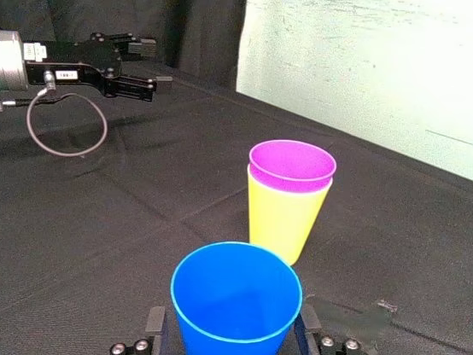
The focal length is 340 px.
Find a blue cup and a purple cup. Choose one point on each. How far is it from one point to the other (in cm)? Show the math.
Blue cup: at (236, 293), depth ≈ 20.9 cm
Purple cup: at (289, 165), depth ≈ 28.1 cm
Gap across the image ≈ 10.2 cm
Depth gap = 28.1 - 20.9 = 7.2 cm
Distance = √(gap across the image² + depth gap²) = √(10.2² + 7.2²) = 12.5 cm
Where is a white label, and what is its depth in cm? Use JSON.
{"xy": [65, 74], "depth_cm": 34.9}
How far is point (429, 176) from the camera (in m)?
0.422
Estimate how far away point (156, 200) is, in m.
0.362
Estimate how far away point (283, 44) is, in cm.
86.0
